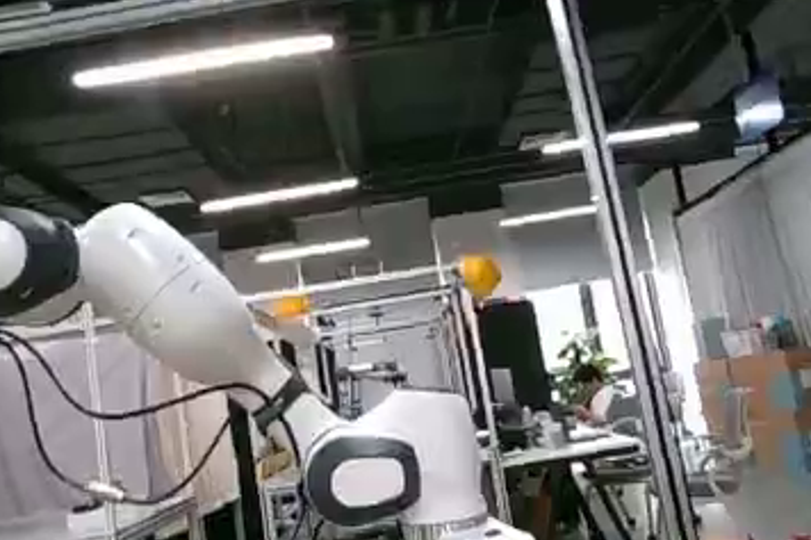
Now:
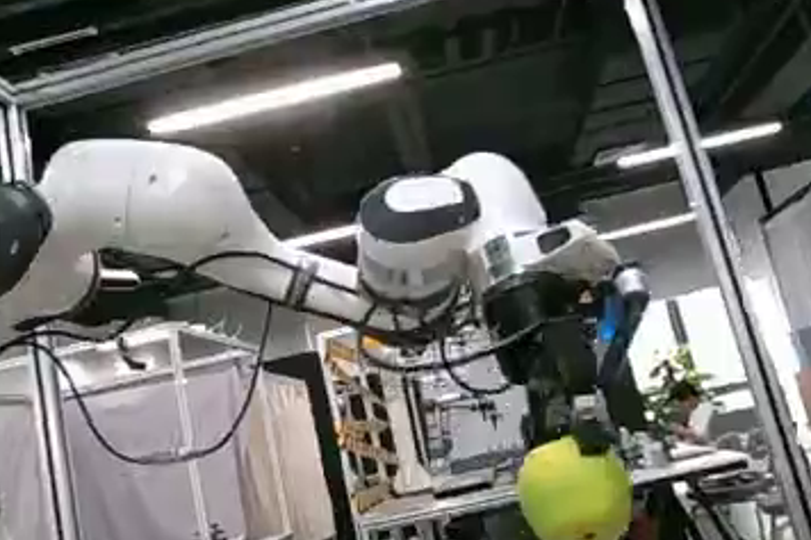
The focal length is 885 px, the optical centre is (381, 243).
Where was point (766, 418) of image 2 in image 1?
[647, 412]
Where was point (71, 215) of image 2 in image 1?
moved
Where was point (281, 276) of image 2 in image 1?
moved
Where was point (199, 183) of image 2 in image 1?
moved
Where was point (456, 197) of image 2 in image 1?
moved
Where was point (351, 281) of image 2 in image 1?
moved
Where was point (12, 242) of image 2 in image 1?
moved
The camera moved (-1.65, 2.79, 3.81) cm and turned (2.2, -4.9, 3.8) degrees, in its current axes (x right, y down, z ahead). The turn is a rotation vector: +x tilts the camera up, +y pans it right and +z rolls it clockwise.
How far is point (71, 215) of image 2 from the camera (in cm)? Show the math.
In image 1: it moved, so can't triangulate
Depth by eye ≈ 76.4 cm
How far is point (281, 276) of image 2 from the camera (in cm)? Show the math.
In image 1: it moved, so can't triangulate
Depth by eye ≈ 80.7 cm
